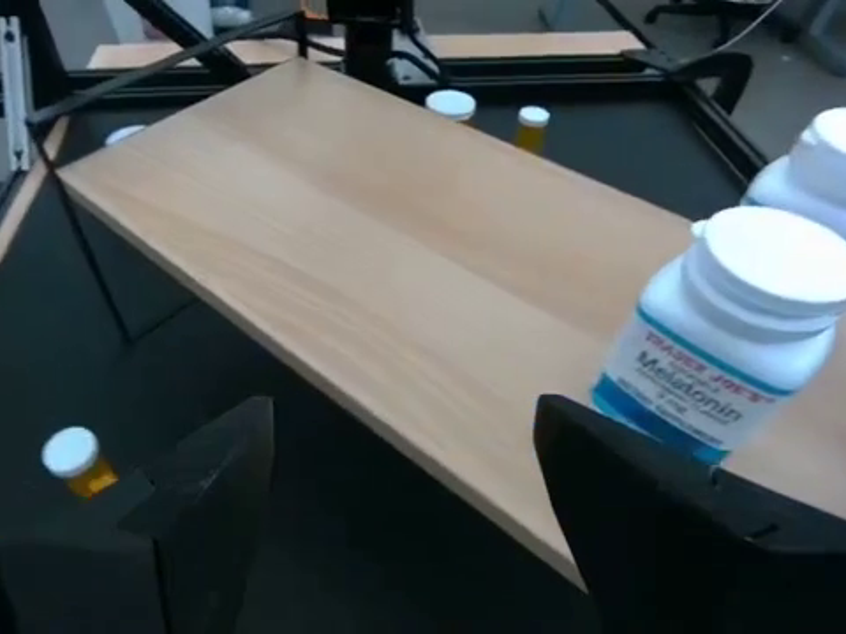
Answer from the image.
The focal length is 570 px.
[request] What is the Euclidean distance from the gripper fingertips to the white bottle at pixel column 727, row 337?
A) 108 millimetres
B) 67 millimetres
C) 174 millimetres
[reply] A
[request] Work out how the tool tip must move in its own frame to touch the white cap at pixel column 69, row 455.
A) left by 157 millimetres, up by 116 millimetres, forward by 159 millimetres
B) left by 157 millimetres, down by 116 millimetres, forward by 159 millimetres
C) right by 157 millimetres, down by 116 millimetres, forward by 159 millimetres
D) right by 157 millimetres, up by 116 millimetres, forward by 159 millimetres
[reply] B
